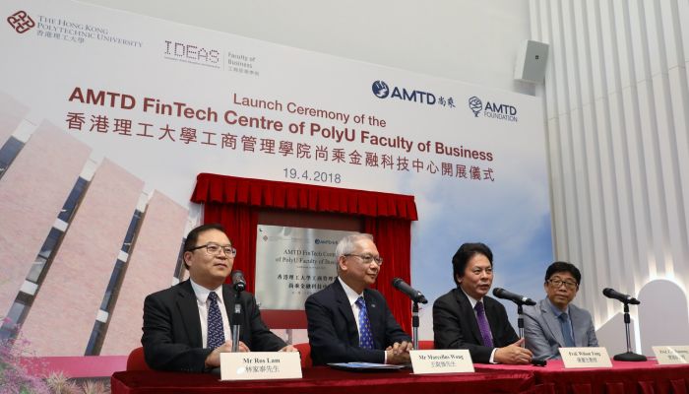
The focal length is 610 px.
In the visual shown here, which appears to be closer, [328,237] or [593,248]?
[328,237]

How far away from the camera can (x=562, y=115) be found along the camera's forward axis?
6293 millimetres

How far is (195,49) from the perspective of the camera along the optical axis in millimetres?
4551

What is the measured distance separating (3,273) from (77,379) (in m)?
0.78

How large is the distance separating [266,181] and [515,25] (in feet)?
12.1

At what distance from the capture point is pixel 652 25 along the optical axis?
5.37m

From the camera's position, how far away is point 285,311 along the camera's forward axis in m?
4.59

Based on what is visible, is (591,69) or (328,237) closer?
(328,237)

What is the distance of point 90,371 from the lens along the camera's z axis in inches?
149

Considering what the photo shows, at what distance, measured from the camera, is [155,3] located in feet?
16.4

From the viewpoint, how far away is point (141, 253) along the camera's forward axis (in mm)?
4156

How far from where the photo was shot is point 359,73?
523 centimetres

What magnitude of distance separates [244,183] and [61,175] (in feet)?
4.04

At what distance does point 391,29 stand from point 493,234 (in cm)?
222

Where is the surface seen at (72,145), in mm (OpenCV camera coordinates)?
(-1795, -341, 4012)

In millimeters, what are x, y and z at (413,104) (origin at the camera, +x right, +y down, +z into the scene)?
(616, -817, 5402)

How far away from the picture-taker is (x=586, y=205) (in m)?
5.90

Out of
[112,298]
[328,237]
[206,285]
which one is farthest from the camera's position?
[328,237]

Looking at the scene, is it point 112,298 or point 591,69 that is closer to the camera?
point 112,298

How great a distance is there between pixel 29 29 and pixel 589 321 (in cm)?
397

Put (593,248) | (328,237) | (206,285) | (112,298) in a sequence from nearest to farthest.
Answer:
1. (206,285)
2. (112,298)
3. (328,237)
4. (593,248)

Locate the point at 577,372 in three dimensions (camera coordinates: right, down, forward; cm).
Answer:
(85, 64, 223)

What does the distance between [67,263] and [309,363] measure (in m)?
1.98
